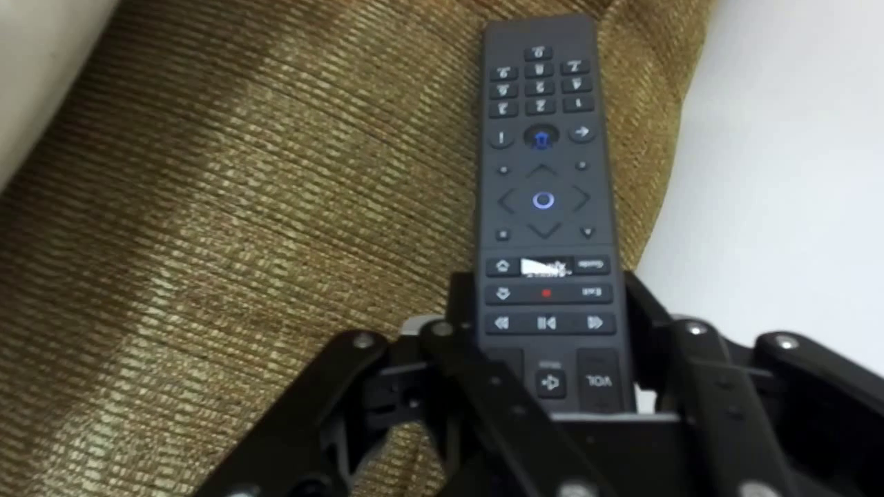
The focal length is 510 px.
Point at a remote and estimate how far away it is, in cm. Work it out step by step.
Position in the image: (550, 292)
Endpoints: (476, 224), (613, 211)
Span in pixels = √((613 − 476)² + (224 − 211)²) = 138 px
Physical span ≈ 4.0 cm
Distance from the camera = focal length × physical span ÷ span in pixels = 510 × 4.0 ÷ 138 = 14.8 cm
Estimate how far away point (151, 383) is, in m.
0.17
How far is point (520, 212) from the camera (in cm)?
15.3
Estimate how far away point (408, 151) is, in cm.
19.1
